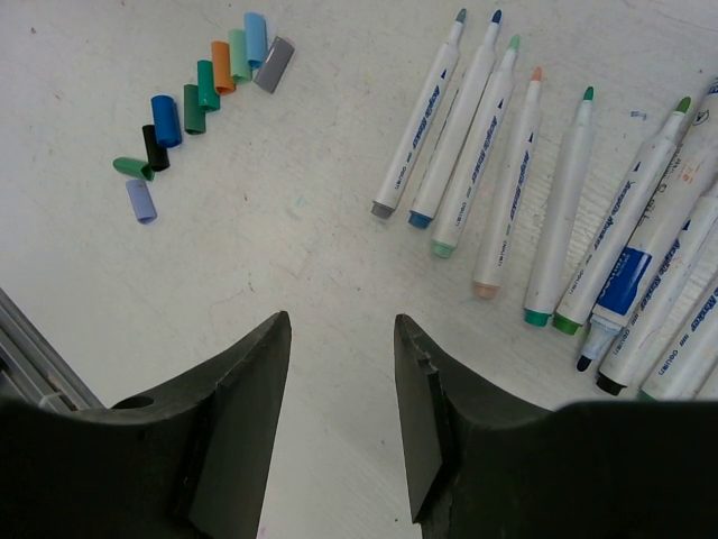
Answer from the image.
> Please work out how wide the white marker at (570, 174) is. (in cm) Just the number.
1.3
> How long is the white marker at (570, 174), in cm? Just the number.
11.2
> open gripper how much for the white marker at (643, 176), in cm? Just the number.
1.3
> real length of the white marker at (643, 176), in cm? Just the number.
11.2
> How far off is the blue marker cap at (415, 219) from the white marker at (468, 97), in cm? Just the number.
6.5
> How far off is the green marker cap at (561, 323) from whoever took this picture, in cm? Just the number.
20.3
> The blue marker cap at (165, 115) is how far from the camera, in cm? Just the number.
29.2
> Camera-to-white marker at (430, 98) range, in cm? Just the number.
22.4
